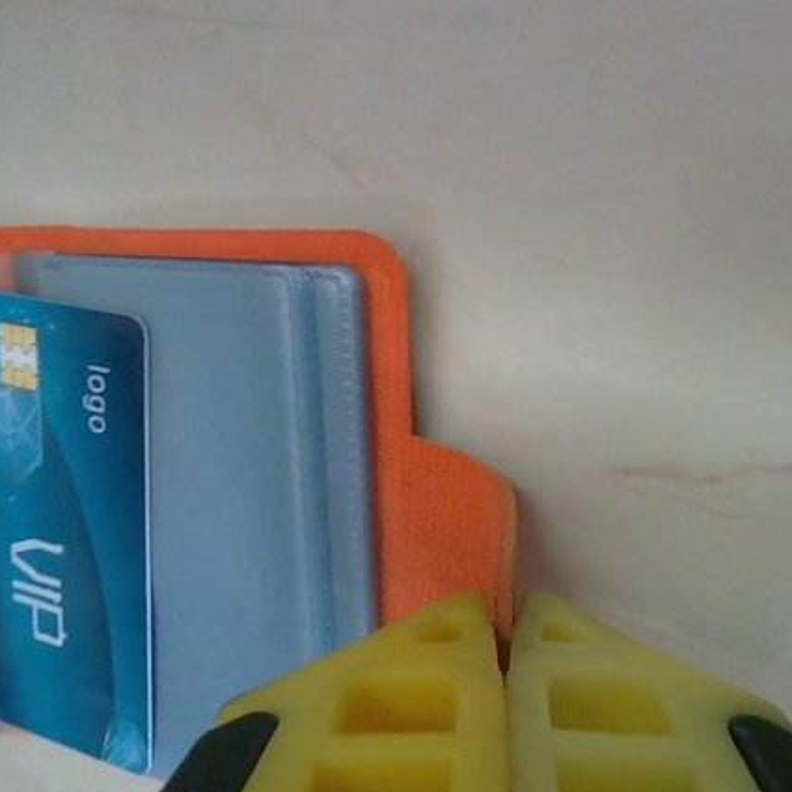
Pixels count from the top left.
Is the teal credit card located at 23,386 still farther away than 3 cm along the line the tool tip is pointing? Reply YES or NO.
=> YES.
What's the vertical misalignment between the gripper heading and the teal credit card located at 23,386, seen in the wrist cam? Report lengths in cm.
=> About 1.3 cm up.
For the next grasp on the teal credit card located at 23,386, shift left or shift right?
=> Left, judging by the image.
